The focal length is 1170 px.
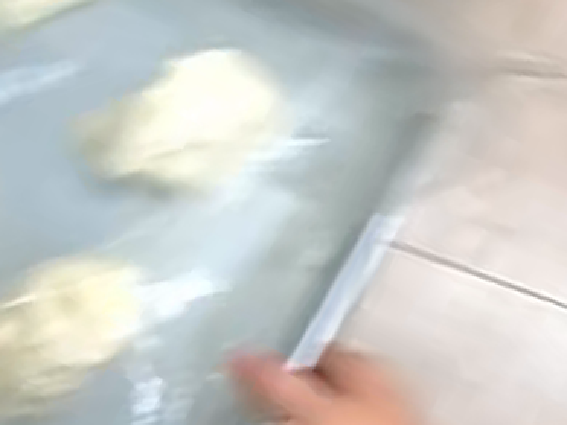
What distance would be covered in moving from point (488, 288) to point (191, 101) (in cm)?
93.0

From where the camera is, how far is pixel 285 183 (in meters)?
0.54

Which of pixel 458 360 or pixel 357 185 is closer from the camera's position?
pixel 357 185

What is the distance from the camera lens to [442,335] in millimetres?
1413

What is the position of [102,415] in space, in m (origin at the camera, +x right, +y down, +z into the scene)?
(-0.079, 0.089, 0.512)

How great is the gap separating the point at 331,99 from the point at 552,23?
105.7 centimetres

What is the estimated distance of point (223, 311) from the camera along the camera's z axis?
0.53 metres

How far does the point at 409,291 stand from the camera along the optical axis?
1415mm

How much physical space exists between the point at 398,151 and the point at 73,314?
164 millimetres

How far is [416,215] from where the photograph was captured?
1418 mm

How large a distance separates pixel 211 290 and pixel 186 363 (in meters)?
0.04

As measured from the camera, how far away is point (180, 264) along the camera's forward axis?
54.2cm

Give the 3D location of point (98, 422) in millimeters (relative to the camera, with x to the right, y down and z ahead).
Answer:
(-81, 92, 511)

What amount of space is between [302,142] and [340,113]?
0.02m

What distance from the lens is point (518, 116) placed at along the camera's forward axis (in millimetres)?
1456

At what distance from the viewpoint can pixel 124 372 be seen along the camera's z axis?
520 mm

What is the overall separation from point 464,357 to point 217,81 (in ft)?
3.04

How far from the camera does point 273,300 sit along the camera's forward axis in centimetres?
53.5

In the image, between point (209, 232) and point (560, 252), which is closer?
point (209, 232)

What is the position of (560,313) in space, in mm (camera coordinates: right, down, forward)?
(336, 122, 1430)

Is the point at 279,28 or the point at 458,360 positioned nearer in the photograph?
the point at 279,28
